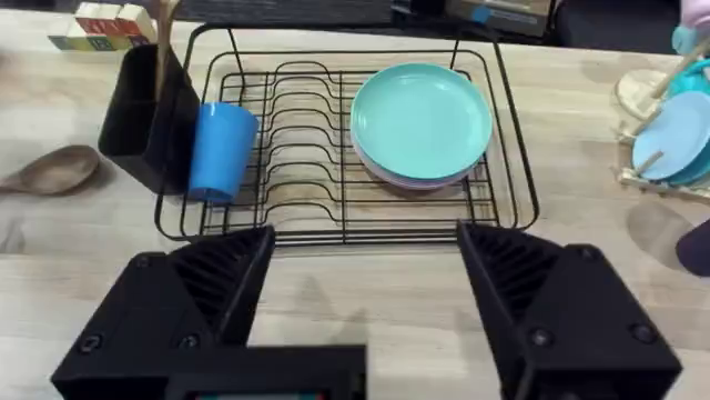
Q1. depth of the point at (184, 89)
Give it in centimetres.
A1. 49.0 centimetres

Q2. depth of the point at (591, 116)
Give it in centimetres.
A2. 59.2 centimetres

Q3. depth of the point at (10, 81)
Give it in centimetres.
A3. 60.7 centimetres

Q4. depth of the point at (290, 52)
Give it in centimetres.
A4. 61.5 centimetres

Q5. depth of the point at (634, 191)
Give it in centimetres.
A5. 53.9 centimetres

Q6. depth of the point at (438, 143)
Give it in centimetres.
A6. 50.8 centimetres

